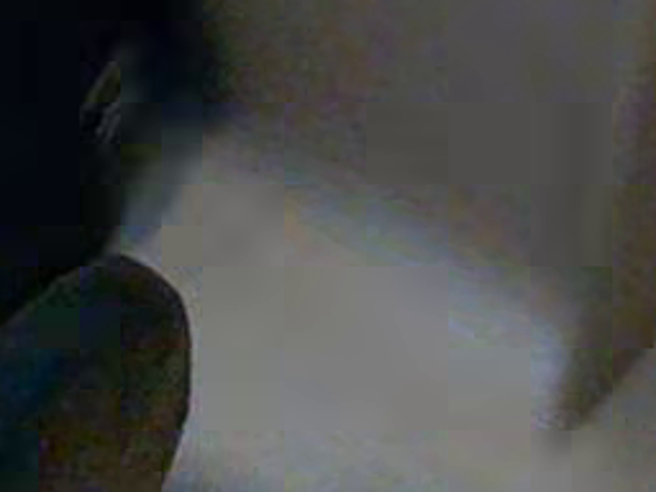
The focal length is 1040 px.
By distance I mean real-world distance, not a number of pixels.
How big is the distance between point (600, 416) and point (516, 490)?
9.6 centimetres

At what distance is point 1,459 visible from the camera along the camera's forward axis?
2.74 inches

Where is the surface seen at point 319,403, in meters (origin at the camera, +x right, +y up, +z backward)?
(-0.006, -0.134, -0.898)

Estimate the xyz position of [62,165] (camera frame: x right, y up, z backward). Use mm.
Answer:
(-220, 68, -902)

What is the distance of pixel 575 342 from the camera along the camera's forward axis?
2.519 feet

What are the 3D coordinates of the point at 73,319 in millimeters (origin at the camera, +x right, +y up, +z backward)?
(-20, -6, -86)

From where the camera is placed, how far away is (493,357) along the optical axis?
2.972ft

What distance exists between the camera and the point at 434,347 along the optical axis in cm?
91.9

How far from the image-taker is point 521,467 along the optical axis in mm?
844

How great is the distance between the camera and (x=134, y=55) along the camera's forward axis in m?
0.921

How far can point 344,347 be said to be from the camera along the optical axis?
930mm

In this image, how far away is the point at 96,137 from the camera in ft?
3.007

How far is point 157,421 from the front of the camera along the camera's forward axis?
0.316 feet

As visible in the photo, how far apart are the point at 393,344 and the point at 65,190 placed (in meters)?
0.310
